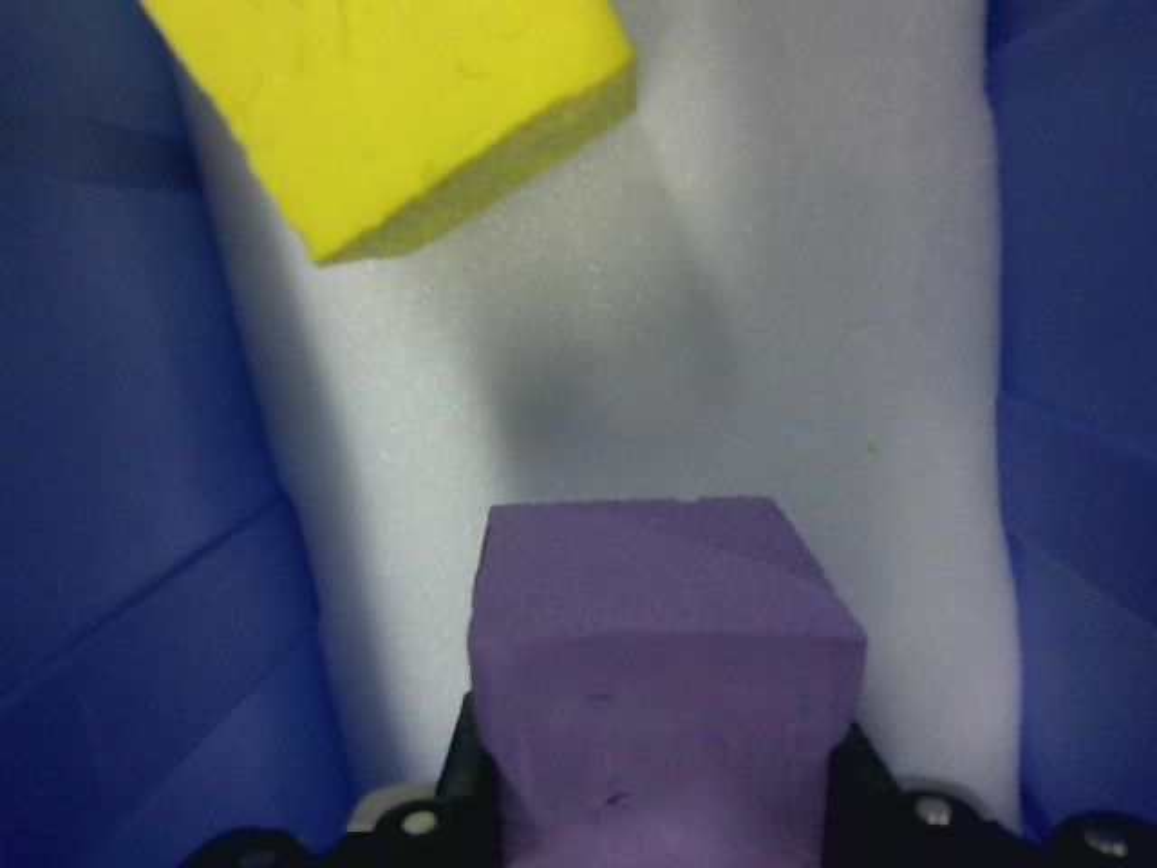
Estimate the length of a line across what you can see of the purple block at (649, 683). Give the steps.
Real size ~ 5.5 cm
Opposite edges: (474, 683), (859, 683)
Size in the image = 859 - 474 = 385 px
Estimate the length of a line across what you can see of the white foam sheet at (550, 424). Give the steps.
Real size ~ 16.7 cm
Opposite edges: (273, 438), (992, 402)
Size in the image = sqrt((992 - 273)**2 + (438 - 402)**2) = 720 px
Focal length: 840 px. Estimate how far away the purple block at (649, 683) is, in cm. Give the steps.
Distance = focal length * real size / size in the image = 840 * 5.5 / 385 = 12.0 cm
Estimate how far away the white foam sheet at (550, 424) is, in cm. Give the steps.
Distance = focal length * real size / size in the image = 840 * 16.7 / 720 = 19.5 cm
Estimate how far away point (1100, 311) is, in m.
0.15
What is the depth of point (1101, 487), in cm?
15.4
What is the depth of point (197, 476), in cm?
17.6
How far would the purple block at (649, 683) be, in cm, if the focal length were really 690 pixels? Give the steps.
Distance = focal length * real size / size in the image = 690 * 5.5 / 385 = 9.9 cm
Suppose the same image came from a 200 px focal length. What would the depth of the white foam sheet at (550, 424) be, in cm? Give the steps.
Distance = focal length * real size / size in the image = 200 * 16.7 / 720 = 4.6 cm
